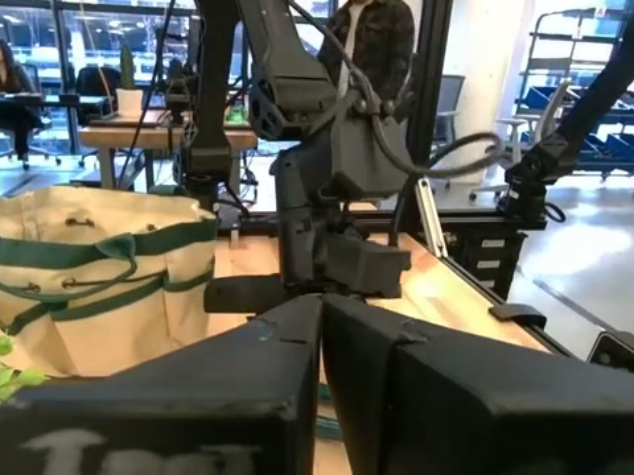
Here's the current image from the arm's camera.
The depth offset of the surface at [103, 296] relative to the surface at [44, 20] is -334.6 cm.
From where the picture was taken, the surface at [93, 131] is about 181.3 cm away.
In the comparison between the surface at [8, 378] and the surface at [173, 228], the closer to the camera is the surface at [8, 378].
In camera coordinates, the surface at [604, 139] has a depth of 471.7 cm.
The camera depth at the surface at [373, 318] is 7.9 cm.
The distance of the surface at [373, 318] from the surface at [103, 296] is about 29.0 cm.
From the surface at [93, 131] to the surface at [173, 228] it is 178.3 cm.
